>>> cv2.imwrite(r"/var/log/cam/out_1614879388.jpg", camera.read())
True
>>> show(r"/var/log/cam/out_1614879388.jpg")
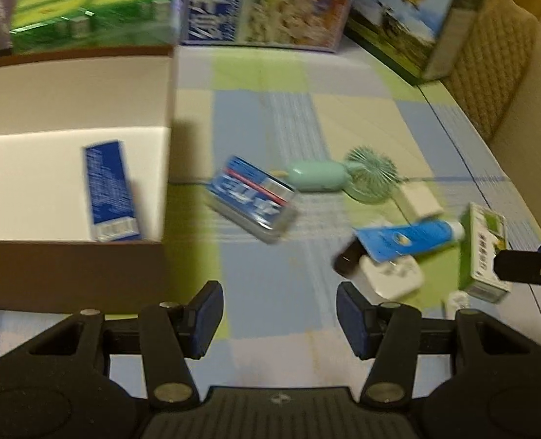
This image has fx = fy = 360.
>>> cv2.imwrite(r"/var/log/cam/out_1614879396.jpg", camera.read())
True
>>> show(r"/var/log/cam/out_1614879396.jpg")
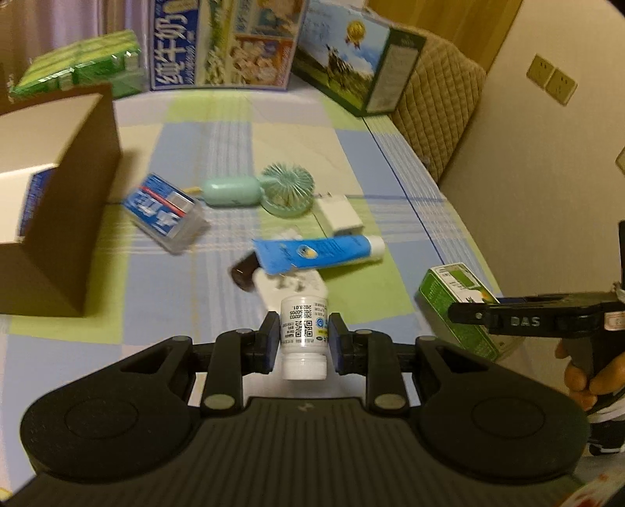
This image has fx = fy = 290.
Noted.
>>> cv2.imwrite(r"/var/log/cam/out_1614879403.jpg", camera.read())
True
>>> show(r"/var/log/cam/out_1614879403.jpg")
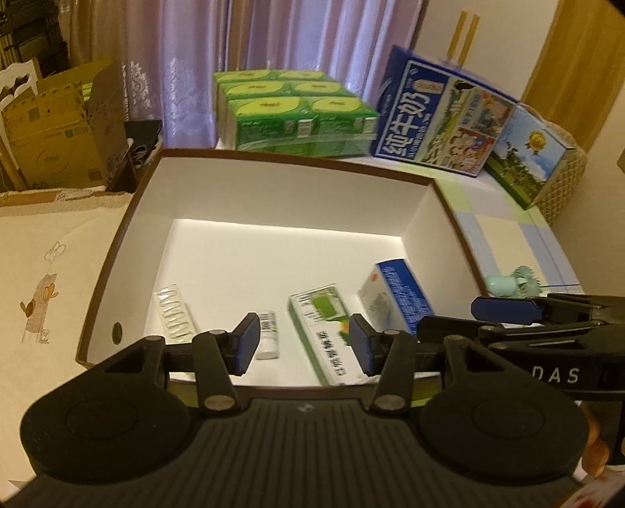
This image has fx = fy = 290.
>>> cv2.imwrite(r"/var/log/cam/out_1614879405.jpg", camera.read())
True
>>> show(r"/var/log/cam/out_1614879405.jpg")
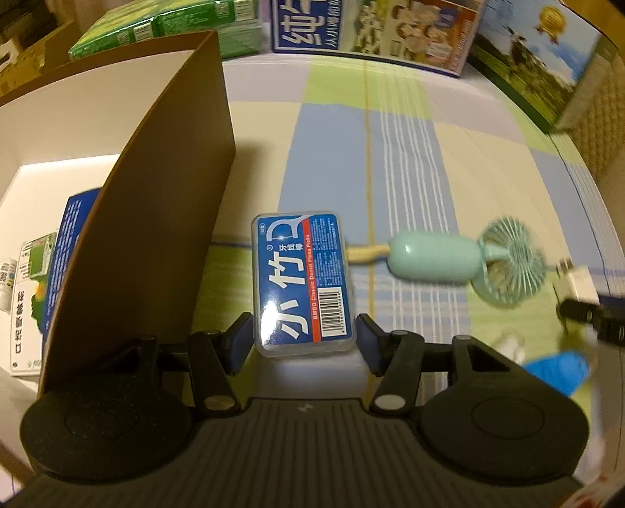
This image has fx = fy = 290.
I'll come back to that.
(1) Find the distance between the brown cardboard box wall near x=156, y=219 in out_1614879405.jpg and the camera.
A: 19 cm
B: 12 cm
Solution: B
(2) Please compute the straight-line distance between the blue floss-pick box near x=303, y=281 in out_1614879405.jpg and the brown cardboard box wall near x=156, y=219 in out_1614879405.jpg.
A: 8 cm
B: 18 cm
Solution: A
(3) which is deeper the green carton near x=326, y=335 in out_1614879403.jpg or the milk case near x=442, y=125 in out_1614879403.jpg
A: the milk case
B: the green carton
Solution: A
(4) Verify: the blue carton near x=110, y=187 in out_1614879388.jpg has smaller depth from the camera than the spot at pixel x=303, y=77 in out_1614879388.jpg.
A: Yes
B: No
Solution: A
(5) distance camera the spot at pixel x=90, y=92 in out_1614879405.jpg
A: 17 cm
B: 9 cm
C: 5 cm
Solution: A
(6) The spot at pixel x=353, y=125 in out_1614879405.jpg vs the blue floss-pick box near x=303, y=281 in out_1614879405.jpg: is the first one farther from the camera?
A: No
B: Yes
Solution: B
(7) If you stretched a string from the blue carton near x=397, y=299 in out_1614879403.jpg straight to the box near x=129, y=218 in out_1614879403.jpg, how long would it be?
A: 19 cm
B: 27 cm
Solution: B
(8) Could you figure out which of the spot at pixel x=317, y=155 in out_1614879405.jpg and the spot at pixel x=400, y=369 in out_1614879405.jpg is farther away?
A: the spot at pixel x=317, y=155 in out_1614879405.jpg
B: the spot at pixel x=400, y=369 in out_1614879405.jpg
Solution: A
